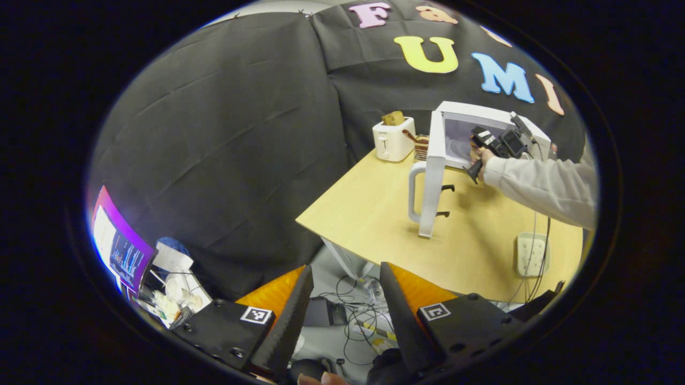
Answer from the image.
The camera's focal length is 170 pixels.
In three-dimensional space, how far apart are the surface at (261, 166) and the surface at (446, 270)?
86.1 centimeters
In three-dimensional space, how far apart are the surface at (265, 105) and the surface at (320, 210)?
62.3 centimeters
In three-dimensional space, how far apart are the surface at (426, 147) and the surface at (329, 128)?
63.4 centimeters
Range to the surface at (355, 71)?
79.0 centimeters
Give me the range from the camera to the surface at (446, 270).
32.3 centimeters
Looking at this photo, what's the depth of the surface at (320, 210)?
62.0 centimeters
